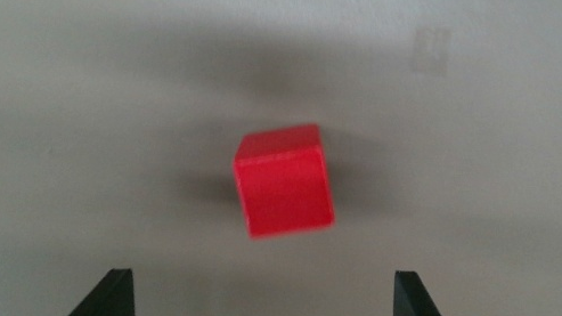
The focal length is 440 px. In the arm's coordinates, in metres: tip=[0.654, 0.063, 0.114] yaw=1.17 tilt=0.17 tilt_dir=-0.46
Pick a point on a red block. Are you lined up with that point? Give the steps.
Red block: pixel (281, 171)
Where the gripper would land: (274, 198)
Error right in the image: about 0.004 m
Error up in the image: about 0.016 m
Image right, in the arm's axes = (cos(yaw), sin(yaw)) = (cos(1.17), sin(1.17)) = (0.390, 0.921)
Image up, in the arm's axes = (-sin(yaw), cos(yaw)) = (-0.921, 0.390)
Move = error right * image right + error up * image up = 0.004 * (0.390, 0.921) + 0.016 * (-0.921, 0.390) = (-0.013, 0.010) m
Goal = tip + move = (0.654, 0.063) + (-0.013, 0.010) = (0.641, 0.073) m
Distance to move = sqrt((-0.013)^2 + 0.010^2) = 0.016 m
Lined up (within 0.02 m)? 0.016 < 0.02, so yes
